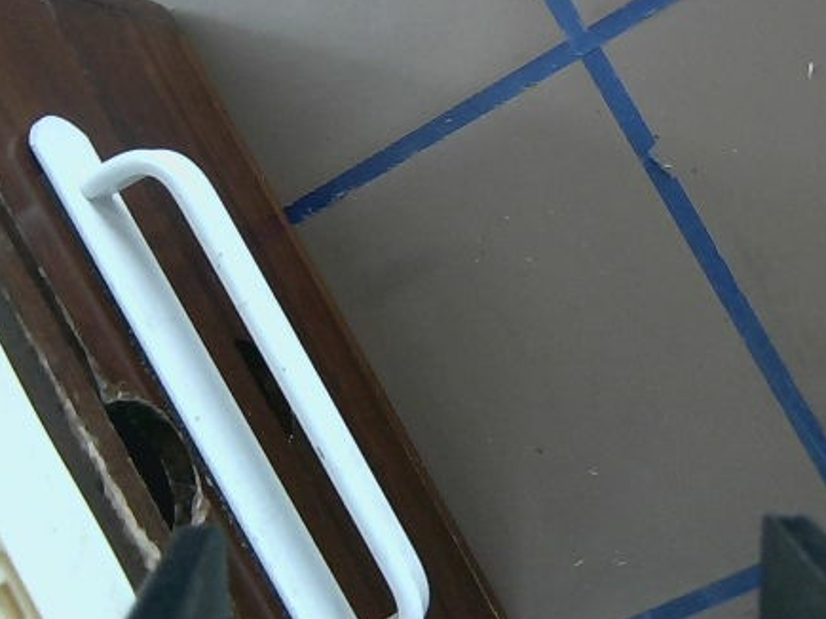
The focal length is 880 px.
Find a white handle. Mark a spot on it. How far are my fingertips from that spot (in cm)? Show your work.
Where the fingertips would meet: at (488, 540), depth ≈ 16.0 cm
White handle: at (86, 183), depth ≈ 25.5 cm
Ahead = object depth − fingertip depth = 25.5 − 16.0 = 9.5 cm
Right of the fingertips ≈ -11.0 cm
Down from the fingertips ≈ -6.8 cm
Total distance = √(ahead² + right² + down²) = √(9.5² + (-11.0)² + (-6.8)²) = 16.0 cm
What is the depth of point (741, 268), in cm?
38.0
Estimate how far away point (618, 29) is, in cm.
38.2
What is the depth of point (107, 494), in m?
0.214
